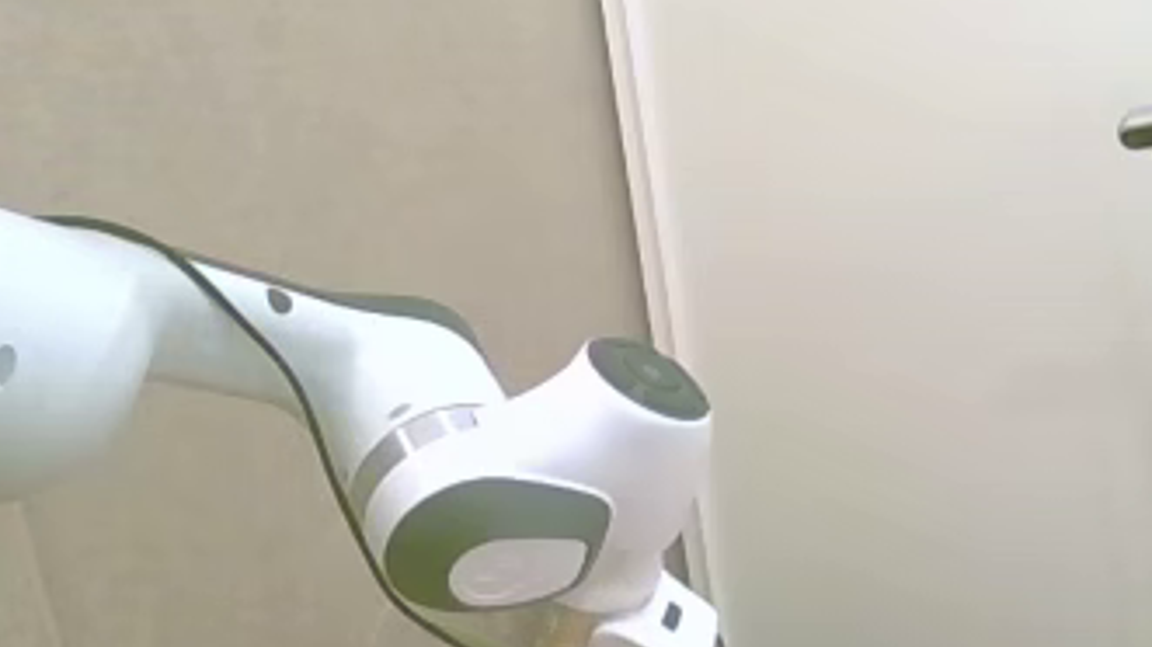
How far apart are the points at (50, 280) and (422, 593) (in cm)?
22.4
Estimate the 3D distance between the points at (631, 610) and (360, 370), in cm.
18.9
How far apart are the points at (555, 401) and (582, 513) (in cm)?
5.5
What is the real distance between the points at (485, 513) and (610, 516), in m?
0.07
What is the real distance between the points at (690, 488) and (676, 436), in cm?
4.2
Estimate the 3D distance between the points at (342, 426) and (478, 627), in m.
0.16
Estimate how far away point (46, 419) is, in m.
0.48
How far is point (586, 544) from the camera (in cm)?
66.8
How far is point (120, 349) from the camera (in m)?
0.50
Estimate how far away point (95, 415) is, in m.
0.49
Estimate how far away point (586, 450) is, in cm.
65.8
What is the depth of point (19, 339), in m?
0.46
